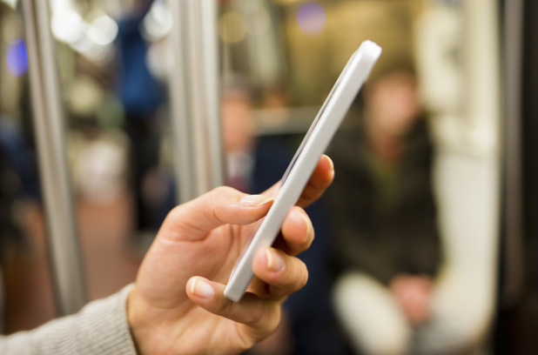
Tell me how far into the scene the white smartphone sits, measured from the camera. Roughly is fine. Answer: 26 cm
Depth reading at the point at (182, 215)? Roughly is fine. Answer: 31 cm
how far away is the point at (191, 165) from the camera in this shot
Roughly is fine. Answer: 32 cm
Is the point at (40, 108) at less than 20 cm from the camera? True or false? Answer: false
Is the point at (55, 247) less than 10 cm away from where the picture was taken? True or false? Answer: false
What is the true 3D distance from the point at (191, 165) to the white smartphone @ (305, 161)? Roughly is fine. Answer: 9 cm
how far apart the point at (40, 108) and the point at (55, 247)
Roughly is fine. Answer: 8 cm
